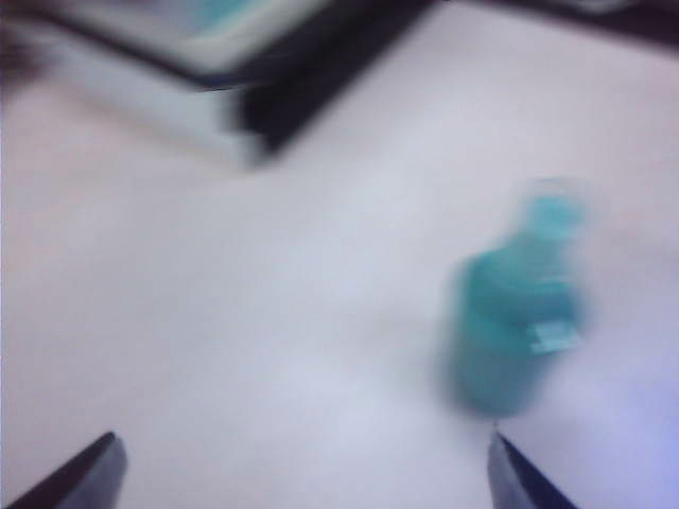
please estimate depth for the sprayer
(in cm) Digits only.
16.2
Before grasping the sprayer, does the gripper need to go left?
No
